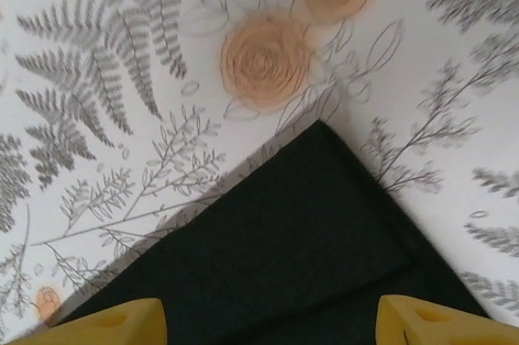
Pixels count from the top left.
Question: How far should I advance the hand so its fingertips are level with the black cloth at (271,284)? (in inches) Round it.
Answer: 3 in

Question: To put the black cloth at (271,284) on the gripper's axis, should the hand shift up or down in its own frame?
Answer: down

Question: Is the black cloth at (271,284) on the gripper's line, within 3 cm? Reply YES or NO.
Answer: NO

